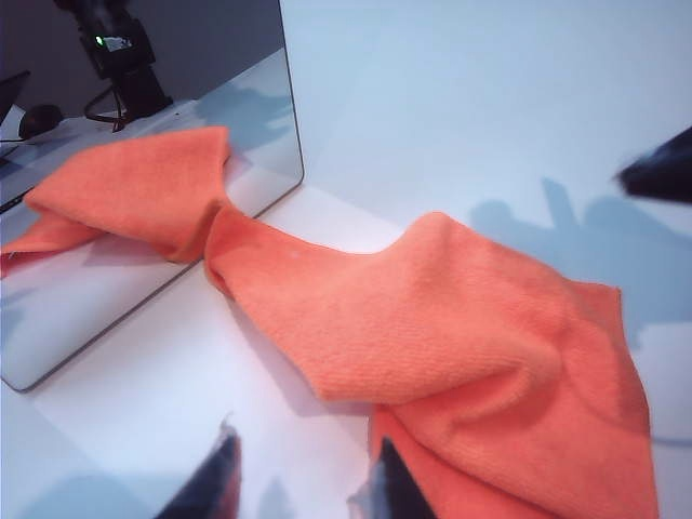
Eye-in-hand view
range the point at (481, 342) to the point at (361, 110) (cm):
22.2
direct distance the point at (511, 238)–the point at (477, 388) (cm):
14.3
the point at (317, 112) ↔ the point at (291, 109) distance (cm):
1.9
